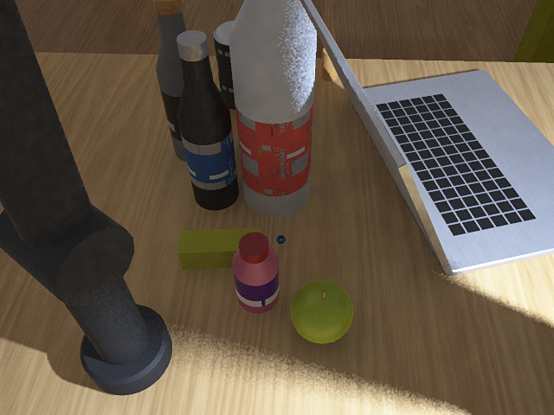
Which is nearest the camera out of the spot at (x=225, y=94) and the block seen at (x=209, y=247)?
The block seen at (x=209, y=247)
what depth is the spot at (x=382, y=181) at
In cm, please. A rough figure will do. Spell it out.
Sixty-seven centimetres
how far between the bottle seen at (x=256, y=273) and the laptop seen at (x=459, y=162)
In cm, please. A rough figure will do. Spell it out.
Thirty-five centimetres
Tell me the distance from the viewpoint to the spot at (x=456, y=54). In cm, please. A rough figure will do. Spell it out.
Two hundred twenty-seven centimetres
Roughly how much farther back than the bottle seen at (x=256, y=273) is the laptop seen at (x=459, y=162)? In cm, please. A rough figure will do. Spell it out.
Nineteen centimetres
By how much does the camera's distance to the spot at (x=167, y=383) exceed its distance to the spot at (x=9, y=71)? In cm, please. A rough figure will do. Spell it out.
Twenty-five centimetres
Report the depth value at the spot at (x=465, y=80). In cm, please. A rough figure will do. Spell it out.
Eighty centimetres
